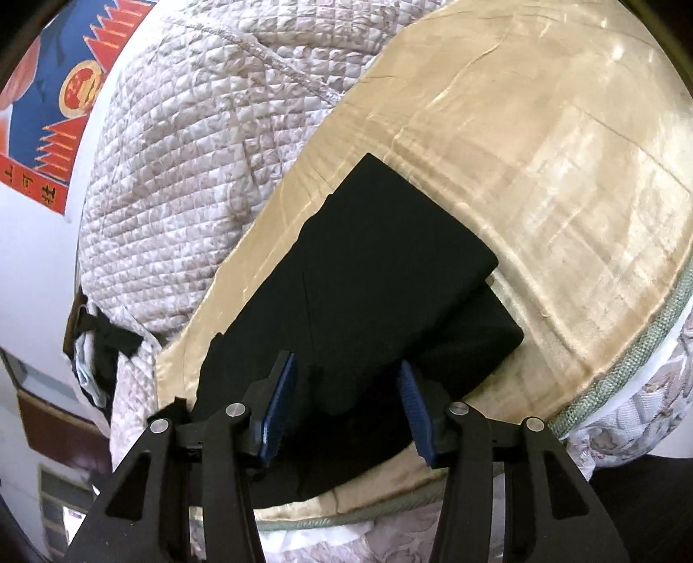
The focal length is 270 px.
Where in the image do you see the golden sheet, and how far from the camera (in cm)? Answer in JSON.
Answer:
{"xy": [541, 152], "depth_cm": 9.2}

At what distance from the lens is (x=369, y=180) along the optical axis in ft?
0.590

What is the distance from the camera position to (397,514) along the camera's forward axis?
9.8cm

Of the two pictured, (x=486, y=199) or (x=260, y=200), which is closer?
(x=486, y=199)

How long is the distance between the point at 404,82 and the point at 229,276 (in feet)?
1.350

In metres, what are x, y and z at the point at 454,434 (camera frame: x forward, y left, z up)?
(0.066, -0.033, -0.043)

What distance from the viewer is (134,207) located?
17.67 inches

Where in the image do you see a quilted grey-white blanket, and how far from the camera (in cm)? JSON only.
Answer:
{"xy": [194, 152], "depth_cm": 39.8}

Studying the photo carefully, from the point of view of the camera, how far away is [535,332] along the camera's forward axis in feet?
0.288

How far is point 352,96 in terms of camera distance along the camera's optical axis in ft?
1.060

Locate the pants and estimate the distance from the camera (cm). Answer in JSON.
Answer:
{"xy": [380, 268], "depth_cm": 13.8}

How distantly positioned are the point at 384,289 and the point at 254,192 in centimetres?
44.8

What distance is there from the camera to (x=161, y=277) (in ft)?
1.813

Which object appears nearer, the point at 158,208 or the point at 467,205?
the point at 467,205

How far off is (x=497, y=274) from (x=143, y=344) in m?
0.870

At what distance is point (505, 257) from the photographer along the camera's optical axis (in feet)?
0.342

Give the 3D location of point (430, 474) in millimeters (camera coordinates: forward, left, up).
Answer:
(96, -39, -84)

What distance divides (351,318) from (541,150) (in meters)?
0.135

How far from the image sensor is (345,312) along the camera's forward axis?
14.4 cm

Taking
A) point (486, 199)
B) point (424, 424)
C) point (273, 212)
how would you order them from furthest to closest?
1. point (273, 212)
2. point (486, 199)
3. point (424, 424)

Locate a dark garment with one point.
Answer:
(104, 342)
